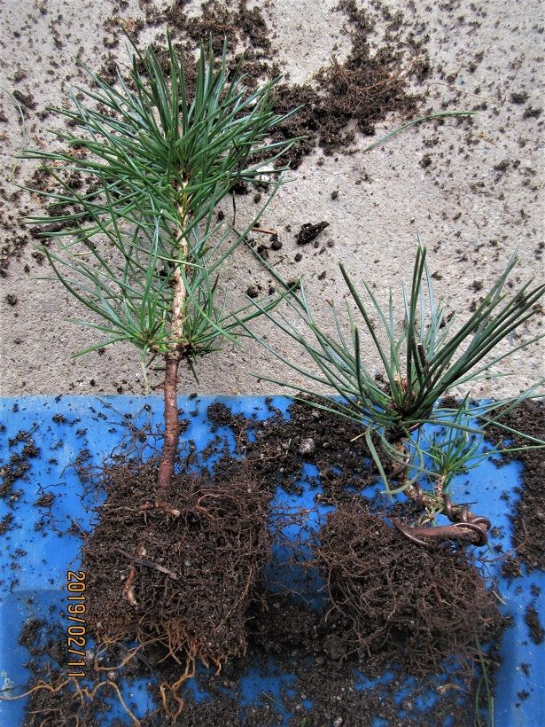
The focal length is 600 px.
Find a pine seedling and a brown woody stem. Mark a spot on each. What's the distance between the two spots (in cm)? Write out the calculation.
Pine seedling: pixel (159, 208), depth ≈ 20.8 cm
Brown woody stem: pixel (173, 364), depth ≈ 21.3 cm
Gap across the image ≈ 5.4 cm
Depth gap = 21.3 - 20.8 = 0.5 cm
Total distance = √(gap across the image² + depth gap²) = √(5.4² + 0.5²) = 5.4 cm
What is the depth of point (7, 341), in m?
0.276
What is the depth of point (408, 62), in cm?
27.5
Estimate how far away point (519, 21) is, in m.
0.275
